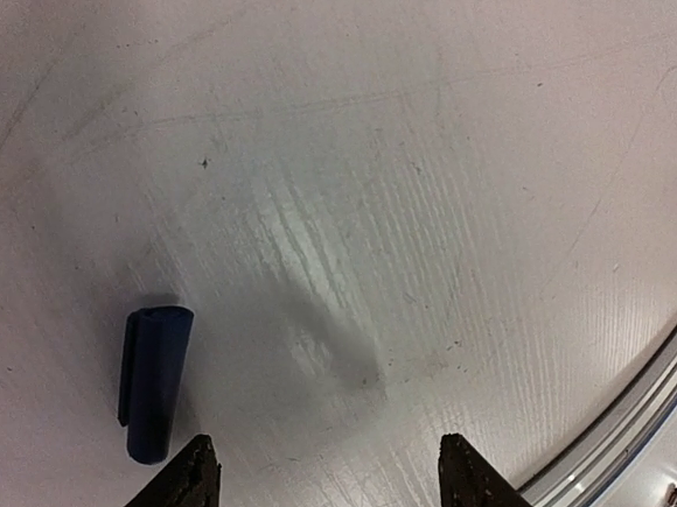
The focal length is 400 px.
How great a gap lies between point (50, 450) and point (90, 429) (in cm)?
1.7

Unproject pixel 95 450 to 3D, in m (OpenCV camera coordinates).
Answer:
(-0.067, 0.055, 0.087)

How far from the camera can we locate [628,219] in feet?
0.485

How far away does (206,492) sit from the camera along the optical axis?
0.080m

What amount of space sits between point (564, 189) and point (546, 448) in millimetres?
129

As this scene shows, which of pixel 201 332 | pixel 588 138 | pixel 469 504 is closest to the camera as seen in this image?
pixel 469 504

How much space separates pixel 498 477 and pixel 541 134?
10.4 centimetres

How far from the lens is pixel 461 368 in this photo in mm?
125

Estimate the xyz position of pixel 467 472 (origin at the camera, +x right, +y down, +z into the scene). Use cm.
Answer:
(2.8, 4.7, 7.4)

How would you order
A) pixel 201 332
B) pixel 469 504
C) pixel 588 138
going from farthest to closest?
pixel 588 138
pixel 201 332
pixel 469 504

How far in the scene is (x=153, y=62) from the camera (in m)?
0.074

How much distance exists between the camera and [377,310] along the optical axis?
10.8 centimetres

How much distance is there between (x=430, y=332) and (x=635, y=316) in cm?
14.2

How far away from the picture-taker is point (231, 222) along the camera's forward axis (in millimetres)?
88

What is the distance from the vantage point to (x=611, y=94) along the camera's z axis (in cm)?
12.8

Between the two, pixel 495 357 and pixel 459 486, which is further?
pixel 495 357

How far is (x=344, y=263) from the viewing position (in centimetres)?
10.1

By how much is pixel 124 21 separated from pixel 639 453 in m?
0.345

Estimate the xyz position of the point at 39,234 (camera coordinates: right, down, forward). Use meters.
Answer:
(-0.068, -0.004, 0.072)

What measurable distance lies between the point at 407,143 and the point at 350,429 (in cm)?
8.5

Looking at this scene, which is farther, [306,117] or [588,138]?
[588,138]

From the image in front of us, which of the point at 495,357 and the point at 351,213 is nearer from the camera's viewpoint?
the point at 351,213

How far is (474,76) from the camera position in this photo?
0.337ft
